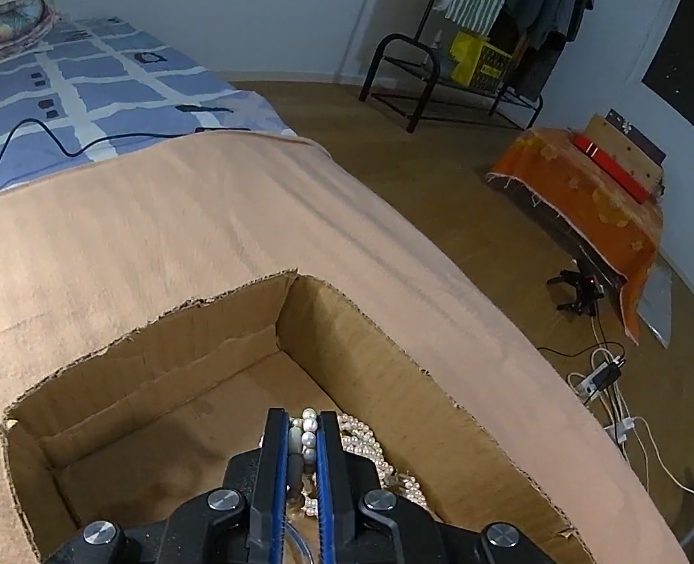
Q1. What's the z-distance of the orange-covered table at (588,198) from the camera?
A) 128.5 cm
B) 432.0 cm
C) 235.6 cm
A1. A

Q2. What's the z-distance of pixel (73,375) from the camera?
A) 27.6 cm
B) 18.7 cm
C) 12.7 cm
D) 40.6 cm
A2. C

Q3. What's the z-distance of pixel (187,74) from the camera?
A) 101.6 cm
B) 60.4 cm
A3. B

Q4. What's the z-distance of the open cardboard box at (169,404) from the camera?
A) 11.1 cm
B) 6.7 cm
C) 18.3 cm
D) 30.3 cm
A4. C

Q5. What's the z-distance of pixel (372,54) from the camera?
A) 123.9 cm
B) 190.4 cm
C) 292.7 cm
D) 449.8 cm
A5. B

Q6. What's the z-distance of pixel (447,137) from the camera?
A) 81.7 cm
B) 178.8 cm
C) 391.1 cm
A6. B

